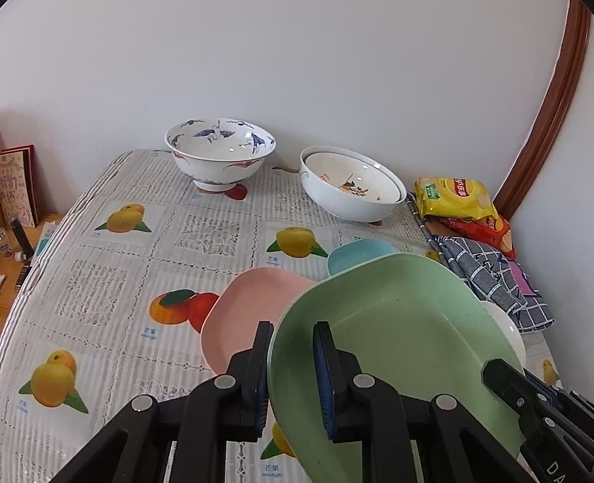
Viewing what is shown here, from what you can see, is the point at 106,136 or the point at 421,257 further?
the point at 106,136

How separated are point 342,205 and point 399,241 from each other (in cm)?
12.8

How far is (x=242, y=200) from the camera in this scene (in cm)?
42.8

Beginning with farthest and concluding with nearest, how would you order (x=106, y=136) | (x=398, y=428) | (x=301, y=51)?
1. (x=106, y=136)
2. (x=301, y=51)
3. (x=398, y=428)

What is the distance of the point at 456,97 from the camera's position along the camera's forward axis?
473mm

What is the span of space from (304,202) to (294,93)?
0.217m

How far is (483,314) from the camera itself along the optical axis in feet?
0.456

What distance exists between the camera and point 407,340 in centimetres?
14.1

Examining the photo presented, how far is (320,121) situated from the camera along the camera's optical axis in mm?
508

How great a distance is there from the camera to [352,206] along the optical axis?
399 mm

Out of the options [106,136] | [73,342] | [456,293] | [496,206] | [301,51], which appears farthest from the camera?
[496,206]

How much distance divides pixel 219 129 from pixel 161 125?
129mm

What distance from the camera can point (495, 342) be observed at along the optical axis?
0.423 ft

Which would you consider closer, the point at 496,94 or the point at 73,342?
the point at 73,342

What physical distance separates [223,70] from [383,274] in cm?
47.0

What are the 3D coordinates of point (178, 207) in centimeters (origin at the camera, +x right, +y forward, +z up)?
(-17.6, 37.6, 5.3)

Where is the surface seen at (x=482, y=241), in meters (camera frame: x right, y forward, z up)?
(0.410, 0.503, 0.007)

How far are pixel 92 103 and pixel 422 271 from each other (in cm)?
64.4

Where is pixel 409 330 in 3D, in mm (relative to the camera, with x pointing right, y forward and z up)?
(67, 145, -52)

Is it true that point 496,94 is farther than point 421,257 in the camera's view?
Yes

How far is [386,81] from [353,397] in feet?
1.830

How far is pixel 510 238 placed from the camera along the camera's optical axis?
18.78 inches

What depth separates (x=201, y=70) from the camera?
0.412m
